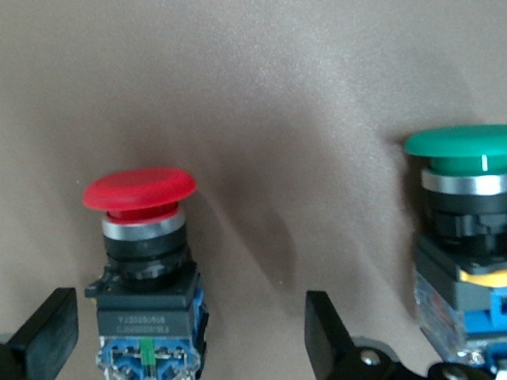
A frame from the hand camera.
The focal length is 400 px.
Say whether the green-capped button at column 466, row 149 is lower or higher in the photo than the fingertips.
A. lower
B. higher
B
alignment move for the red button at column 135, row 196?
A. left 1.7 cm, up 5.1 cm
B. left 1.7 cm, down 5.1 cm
A
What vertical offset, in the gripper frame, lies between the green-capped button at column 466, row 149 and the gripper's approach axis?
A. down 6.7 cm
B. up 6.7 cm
B
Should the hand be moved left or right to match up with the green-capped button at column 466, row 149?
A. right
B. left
A
